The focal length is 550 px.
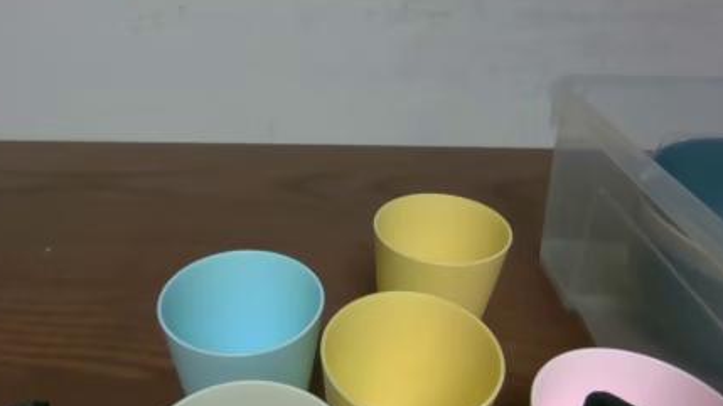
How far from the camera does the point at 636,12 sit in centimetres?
56.2

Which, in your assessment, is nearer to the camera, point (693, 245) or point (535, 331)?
point (693, 245)

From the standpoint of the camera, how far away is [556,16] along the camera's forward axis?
55.9cm

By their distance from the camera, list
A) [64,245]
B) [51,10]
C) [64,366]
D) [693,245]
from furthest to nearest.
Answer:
[51,10], [64,245], [64,366], [693,245]

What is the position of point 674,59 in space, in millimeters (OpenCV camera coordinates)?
(311, -142, 587)

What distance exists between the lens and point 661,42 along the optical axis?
578mm

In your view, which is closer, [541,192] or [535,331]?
[535,331]

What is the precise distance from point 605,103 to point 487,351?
233 millimetres

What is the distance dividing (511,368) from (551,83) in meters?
0.353

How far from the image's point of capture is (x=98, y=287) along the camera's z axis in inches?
14.74

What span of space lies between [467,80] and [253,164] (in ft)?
0.776

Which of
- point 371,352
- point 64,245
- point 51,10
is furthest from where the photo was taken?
point 51,10

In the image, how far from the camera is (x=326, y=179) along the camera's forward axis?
0.542m

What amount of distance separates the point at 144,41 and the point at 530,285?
16.93 inches

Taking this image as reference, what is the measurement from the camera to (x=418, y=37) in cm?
56.0

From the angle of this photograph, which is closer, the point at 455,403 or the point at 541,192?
the point at 455,403

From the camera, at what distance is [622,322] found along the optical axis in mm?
321

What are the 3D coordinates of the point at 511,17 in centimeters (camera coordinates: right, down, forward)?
(14.3, -17.9, 55.7)

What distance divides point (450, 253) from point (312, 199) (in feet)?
0.615

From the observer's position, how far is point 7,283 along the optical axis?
371 millimetres

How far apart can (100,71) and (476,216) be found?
431 millimetres

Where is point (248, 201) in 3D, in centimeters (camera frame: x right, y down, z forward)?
(-10.4, -0.1, 49.3)

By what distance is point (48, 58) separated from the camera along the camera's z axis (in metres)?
0.544
